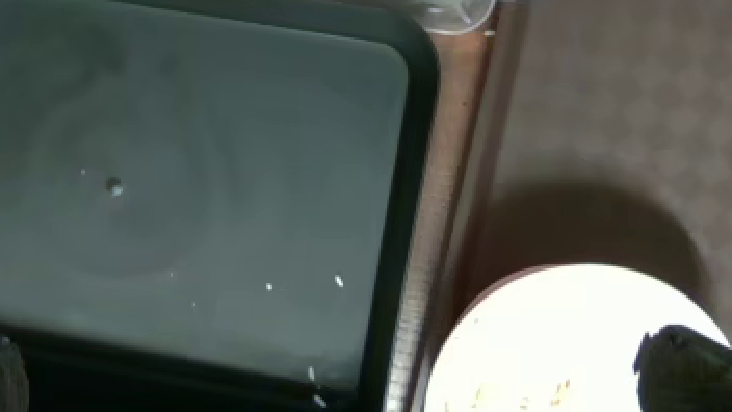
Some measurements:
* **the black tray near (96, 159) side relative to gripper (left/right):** left
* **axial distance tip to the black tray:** 7.9in
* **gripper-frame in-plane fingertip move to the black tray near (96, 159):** left: 4.1in, down: 3.1in
